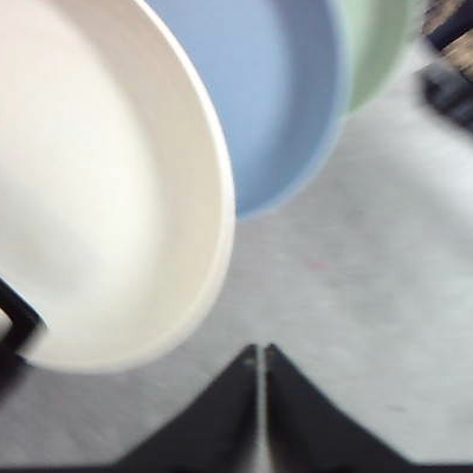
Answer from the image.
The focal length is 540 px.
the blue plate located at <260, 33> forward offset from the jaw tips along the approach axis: 0.233 meters
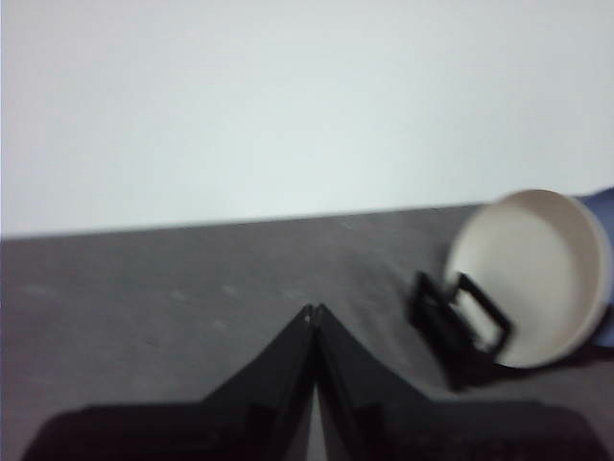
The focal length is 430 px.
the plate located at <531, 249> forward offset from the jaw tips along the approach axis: 0.350 meters
